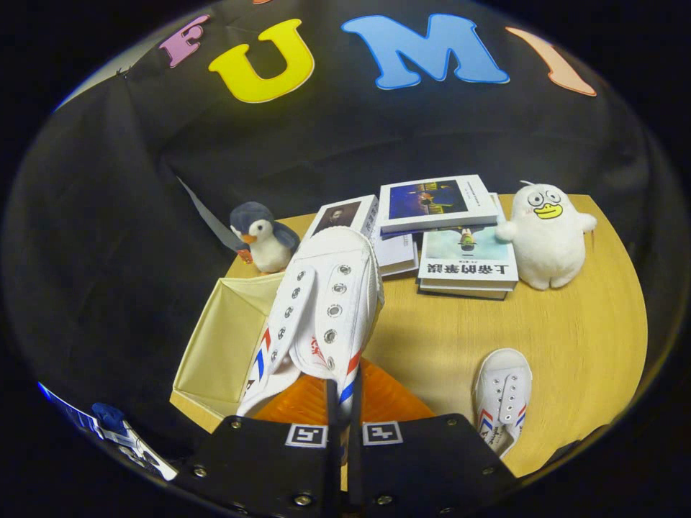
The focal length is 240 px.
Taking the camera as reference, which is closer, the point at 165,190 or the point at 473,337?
the point at 473,337

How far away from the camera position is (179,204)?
2.773ft

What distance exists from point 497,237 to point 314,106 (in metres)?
0.590

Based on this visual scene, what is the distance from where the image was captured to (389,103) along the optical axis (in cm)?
47.6

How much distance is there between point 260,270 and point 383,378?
54.9 cm

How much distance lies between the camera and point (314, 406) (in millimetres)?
84

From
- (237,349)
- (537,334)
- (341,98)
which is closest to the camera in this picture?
(537,334)

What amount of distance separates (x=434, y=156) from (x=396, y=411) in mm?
681

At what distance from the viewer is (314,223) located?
0.594 metres

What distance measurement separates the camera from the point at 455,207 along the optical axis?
411 mm

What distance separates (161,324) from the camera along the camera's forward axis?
77.0cm

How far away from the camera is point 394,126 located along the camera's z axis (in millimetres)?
535

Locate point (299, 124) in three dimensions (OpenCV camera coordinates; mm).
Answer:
(-135, -457, 579)

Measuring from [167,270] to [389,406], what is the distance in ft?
3.570

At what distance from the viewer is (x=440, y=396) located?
0.911ft

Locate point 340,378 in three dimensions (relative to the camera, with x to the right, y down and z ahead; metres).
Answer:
(-0.002, 0.070, 0.107)

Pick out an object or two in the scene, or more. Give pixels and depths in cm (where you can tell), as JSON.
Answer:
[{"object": "open cream storage box", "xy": [222, 345], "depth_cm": 37.6}, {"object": "white duck plush", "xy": [548, 234]}, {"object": "wooden table", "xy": [568, 338]}, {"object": "penguin plush", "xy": [263, 237], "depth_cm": 50.5}, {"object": "white canvas shoe", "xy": [319, 309]}]

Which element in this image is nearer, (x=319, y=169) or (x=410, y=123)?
(x=410, y=123)
